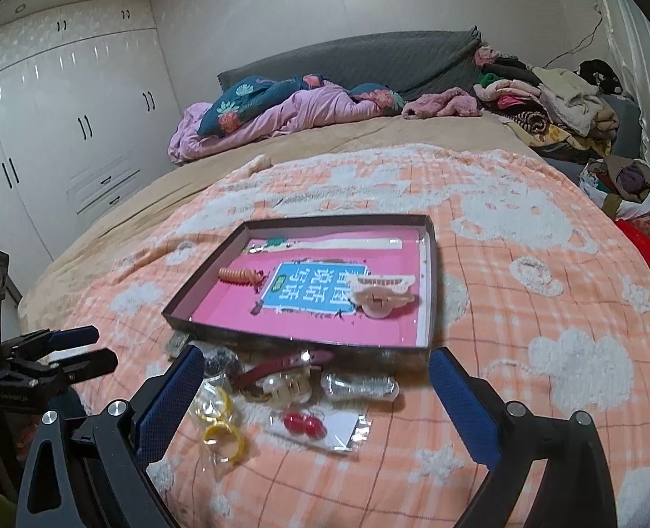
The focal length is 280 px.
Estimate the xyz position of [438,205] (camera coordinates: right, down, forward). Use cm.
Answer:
(20.1, -10.5, 46.0)

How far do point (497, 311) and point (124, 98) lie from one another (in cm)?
299.2

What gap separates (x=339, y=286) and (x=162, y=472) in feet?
0.975

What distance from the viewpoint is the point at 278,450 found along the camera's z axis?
0.194 m

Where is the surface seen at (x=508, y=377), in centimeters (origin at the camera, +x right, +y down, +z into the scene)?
(16.3, 9.8, 19.1)

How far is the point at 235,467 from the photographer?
183 mm

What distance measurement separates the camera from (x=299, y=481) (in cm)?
16.9

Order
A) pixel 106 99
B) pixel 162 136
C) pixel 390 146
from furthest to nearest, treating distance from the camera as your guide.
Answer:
pixel 162 136 > pixel 106 99 > pixel 390 146

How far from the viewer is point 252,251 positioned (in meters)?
0.445

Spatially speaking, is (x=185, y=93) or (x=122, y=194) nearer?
(x=122, y=194)

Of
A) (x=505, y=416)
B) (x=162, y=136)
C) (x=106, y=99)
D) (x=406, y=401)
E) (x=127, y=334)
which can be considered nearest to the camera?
(x=505, y=416)

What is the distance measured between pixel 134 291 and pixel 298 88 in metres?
1.602

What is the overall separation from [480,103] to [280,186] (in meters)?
1.637

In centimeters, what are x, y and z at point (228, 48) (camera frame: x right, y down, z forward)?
(-87.9, -203.0, 191.3)

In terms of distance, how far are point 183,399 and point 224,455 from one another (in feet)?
0.542

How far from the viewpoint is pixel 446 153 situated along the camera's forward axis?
67.0 centimetres

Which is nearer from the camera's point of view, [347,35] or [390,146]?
[390,146]

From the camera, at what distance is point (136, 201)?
1123 mm

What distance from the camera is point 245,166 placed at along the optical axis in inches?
34.30

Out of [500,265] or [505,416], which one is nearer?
[505,416]

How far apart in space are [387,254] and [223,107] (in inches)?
59.46

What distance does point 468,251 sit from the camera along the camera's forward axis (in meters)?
0.337

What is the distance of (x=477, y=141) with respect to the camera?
0.780 m
